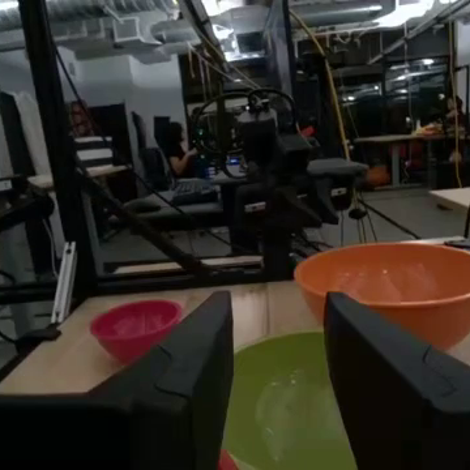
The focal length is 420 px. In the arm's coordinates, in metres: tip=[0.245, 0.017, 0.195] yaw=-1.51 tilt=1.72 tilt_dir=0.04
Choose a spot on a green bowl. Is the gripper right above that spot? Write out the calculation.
Green bowl: pixel (272, 391)
Where the gripper would land: below the image
Error right in the image ≈ 0.003 m
Error up in the image ≈ 0.242 m
Image right, in the arm's axes = (cos(yaw), sin(yaw)) = (cos(-1.51), sin(-1.51)) = (0.061, -0.998)
Image up, in the arm's axes = (-sin(yaw), cos(yaw)) = (0.998, 0.061)
Move = error right · image right + error up · image up = 0.003 · (0.061, -0.998) + 0.242 · (0.998, 0.061) = (0.242, 0.012) m
Goal = tip + move = (0.245, 0.017) + (0.242, 0.012) = (0.487, 0.029) m
Distance to move = √(0.242² + 0.012²) = 0.242 m
Lined up (within 0.02 m)? 0.242 ≥ 0.02, so no
